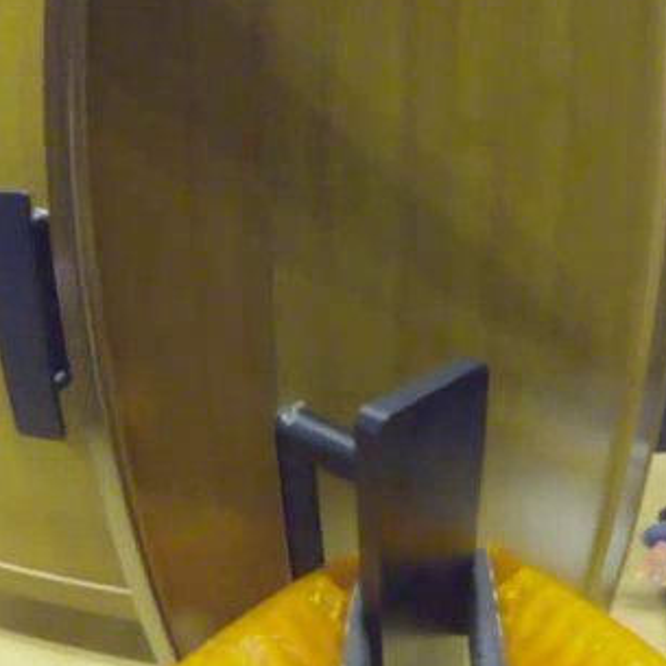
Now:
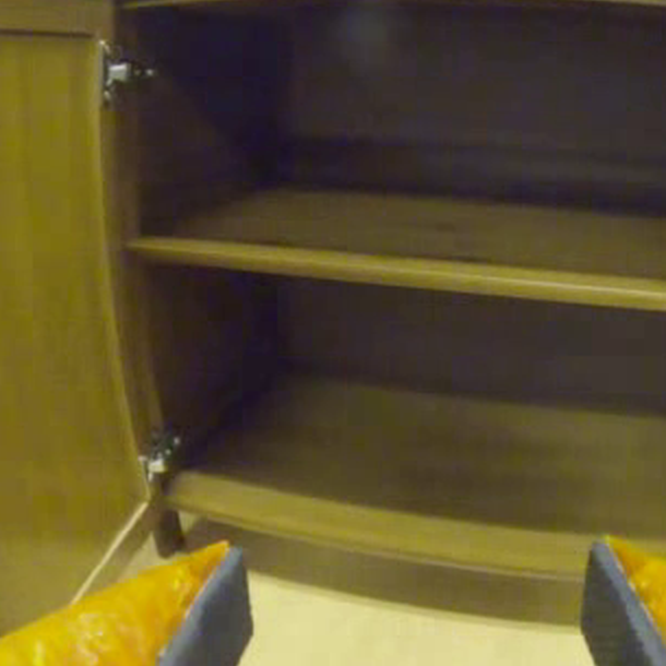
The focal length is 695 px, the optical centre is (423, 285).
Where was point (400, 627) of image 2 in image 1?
out of view
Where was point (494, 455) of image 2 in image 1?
hidden
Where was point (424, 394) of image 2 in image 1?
hidden
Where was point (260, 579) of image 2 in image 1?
[23, 642]
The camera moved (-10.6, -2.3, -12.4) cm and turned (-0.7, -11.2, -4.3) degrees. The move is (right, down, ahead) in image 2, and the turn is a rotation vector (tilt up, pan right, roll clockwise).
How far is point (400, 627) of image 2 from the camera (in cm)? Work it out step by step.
Match in image 1: out of view, so can't triangulate
Estimated depth ≈ 57.3 cm
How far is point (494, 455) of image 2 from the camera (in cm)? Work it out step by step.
Match in image 1: hidden, so can't triangulate
Estimated depth ≈ 75.3 cm
